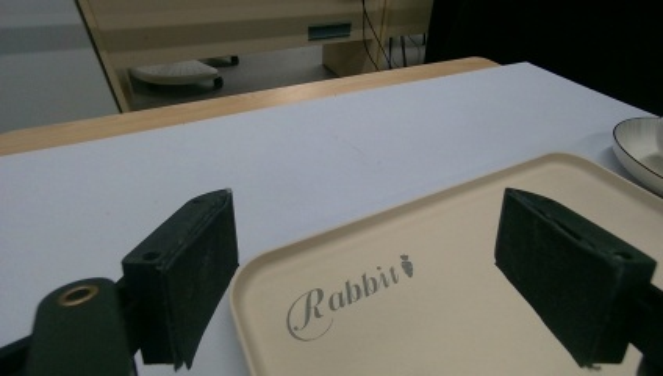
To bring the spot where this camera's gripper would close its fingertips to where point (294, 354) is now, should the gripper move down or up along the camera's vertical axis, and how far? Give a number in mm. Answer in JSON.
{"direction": "down", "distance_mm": 91}

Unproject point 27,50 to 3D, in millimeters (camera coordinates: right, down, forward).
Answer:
(-906, -408, 1005)

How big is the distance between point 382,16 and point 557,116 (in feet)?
4.15

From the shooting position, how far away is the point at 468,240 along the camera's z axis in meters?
0.27

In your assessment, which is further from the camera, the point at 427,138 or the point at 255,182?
the point at 427,138

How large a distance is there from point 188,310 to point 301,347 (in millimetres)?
147

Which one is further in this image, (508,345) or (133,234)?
(133,234)

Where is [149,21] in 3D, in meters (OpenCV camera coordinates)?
(-0.633, -0.579, 1.168)

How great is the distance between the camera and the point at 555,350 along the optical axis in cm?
20.7

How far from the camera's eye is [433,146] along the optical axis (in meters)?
0.38

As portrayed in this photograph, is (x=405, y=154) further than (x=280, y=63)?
No

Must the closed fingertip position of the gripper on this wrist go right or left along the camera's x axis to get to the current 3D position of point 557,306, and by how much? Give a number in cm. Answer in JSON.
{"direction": "right", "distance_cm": 4.0}

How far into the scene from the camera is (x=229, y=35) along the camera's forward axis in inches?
51.68

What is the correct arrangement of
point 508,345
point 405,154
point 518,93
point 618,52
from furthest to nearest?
point 618,52
point 518,93
point 405,154
point 508,345

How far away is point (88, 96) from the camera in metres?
1.15

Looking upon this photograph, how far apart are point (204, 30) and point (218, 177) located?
116.6 centimetres

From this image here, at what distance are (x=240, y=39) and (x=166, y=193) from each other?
121.2cm

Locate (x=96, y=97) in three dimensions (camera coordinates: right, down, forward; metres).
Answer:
(-0.817, -0.313, 1.168)

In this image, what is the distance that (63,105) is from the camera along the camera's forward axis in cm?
112.5

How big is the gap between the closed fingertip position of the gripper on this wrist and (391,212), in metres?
0.18

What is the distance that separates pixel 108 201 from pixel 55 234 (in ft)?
0.15

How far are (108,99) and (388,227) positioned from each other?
4.209 feet

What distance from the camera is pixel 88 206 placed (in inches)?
11.34

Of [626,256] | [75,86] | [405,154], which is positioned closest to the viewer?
[626,256]

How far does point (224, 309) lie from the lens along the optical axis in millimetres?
220

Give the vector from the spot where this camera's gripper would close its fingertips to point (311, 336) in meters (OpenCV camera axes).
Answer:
(-0.022, 0.083, 0.095)

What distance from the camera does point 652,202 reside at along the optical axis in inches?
12.14
